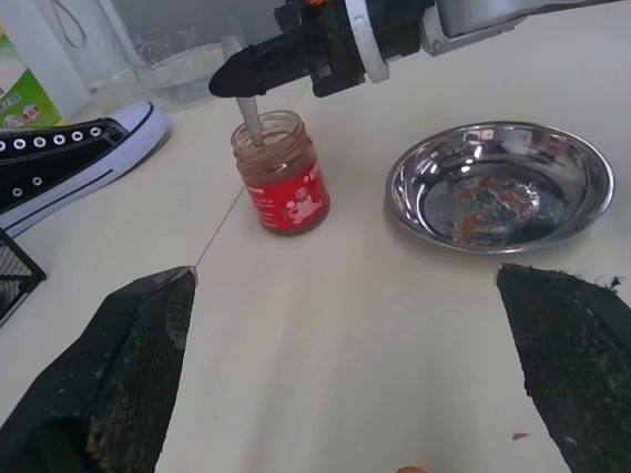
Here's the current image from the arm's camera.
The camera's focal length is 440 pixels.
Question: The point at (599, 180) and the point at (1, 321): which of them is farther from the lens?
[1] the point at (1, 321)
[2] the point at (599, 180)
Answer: 1

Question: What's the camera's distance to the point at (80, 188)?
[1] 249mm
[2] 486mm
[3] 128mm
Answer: 2

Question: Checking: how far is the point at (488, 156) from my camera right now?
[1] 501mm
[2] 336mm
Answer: 2

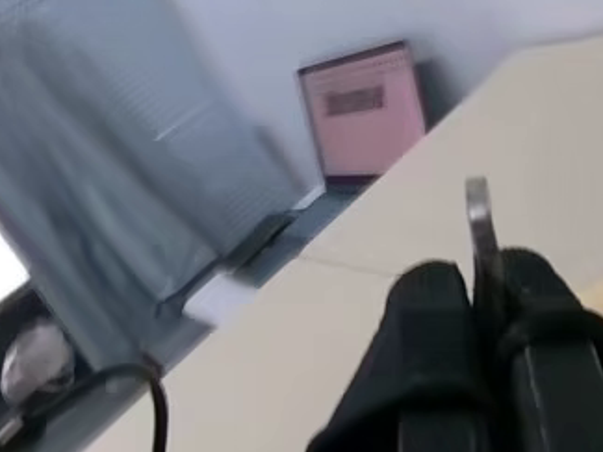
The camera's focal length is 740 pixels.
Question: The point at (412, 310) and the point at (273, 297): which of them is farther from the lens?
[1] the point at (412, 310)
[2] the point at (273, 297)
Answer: 2

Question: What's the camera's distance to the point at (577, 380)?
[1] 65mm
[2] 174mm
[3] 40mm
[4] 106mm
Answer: 1

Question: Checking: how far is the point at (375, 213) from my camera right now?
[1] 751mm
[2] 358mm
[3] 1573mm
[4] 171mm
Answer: 1

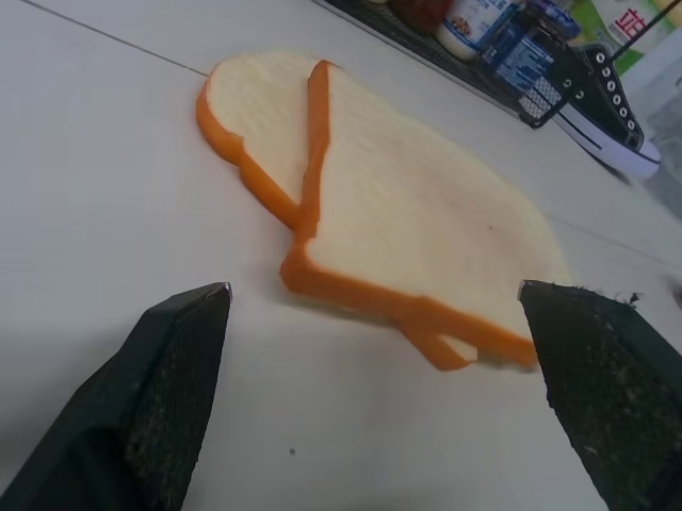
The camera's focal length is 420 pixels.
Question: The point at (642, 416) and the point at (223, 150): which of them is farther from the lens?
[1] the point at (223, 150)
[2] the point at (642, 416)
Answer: 1

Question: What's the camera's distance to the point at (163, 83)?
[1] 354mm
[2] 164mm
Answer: 2

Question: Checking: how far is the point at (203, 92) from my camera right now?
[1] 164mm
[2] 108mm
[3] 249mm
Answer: 1

